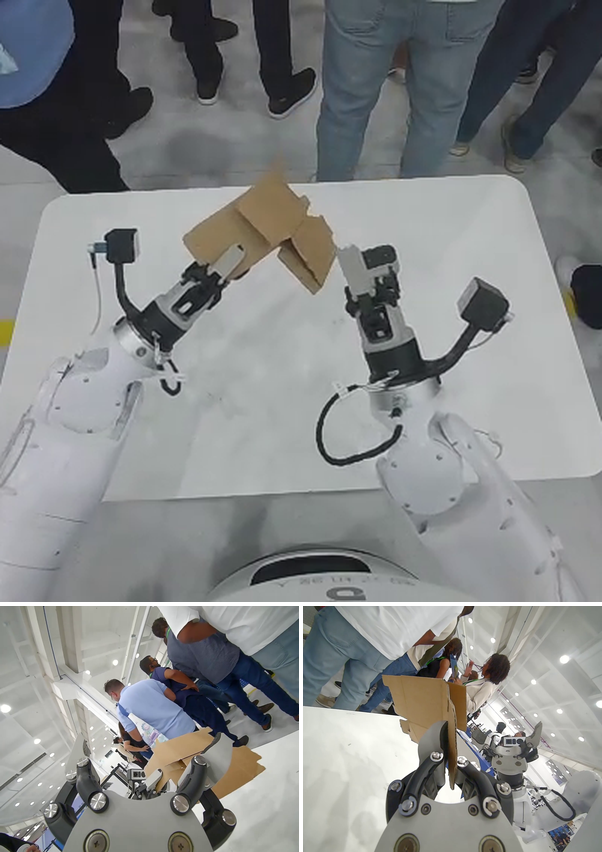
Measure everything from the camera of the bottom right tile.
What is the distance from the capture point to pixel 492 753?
0.252 metres

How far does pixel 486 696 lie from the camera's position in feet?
3.364

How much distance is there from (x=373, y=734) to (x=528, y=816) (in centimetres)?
54.7

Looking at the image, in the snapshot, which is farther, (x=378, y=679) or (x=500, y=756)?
(x=378, y=679)

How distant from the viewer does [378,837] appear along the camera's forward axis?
223 mm

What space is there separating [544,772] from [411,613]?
771.2 centimetres

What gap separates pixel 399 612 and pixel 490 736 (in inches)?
25.77

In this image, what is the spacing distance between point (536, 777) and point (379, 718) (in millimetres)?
7438

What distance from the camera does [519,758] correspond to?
0.226 meters

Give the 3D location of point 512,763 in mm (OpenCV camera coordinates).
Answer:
(138, 69, 237)

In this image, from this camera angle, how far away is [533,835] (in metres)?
0.257

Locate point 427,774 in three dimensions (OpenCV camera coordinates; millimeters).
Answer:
(-14, 29, 77)

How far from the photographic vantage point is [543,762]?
5694 millimetres

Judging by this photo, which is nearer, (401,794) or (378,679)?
(401,794)

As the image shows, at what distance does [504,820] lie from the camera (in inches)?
2.04

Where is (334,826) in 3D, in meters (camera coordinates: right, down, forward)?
(-0.212, 0.177, 0.180)

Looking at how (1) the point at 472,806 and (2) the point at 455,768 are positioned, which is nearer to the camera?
(1) the point at 472,806

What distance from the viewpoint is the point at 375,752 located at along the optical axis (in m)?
0.376

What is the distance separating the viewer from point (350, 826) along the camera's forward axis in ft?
0.652

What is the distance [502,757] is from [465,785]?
190mm

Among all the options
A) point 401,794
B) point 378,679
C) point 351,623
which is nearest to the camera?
point 401,794

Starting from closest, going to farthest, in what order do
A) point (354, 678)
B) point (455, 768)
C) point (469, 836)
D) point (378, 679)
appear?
point (469, 836)
point (455, 768)
point (354, 678)
point (378, 679)

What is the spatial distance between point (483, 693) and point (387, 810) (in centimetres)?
108.9
